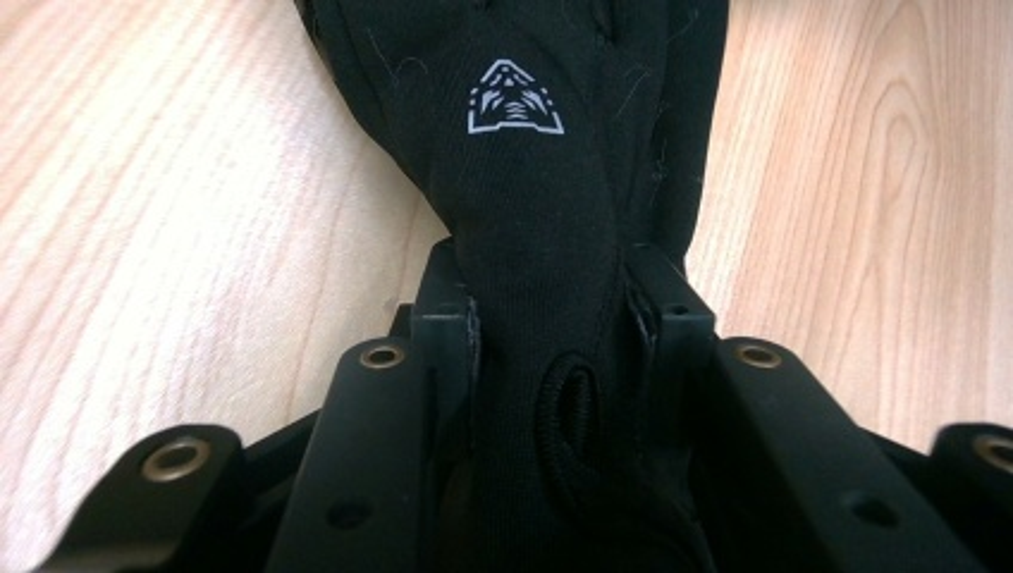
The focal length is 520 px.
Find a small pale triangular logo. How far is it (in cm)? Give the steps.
Location: (507, 101)
Edge pixels: (469, 96), (548, 96)
Size in the image = 548 − 469 = 79 px
Real size ≈ 1.4 cm
Depth = focal length × real size ÷ size in the image = 520 × 1.4 ÷ 79 = 9.2 cm
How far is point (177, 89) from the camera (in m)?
0.115
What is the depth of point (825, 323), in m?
0.135
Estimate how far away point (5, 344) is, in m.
0.095
